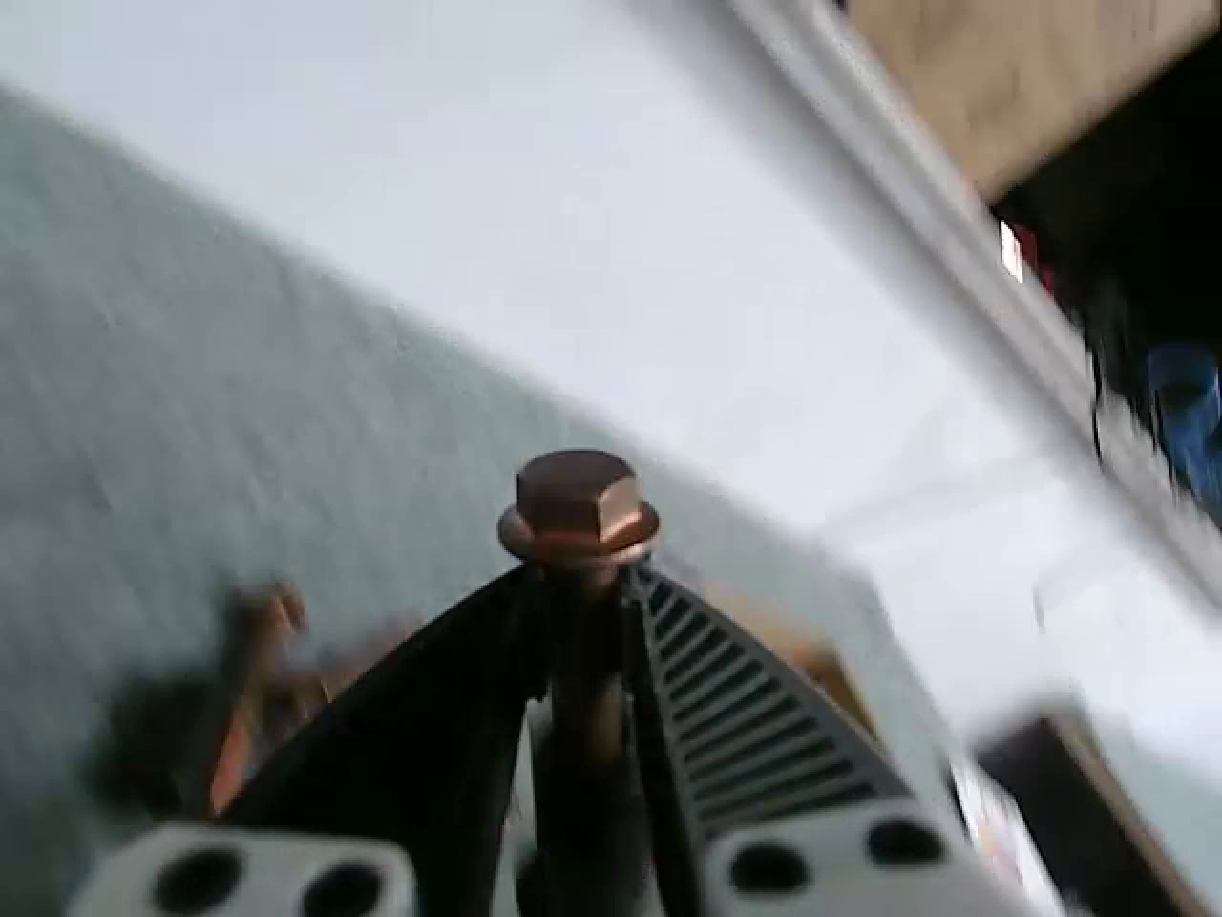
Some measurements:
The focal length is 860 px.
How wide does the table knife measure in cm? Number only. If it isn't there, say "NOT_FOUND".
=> NOT_FOUND
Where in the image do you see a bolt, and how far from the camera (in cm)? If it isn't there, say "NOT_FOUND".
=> (577, 505), 11.8 cm
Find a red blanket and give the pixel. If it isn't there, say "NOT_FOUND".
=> NOT_FOUND
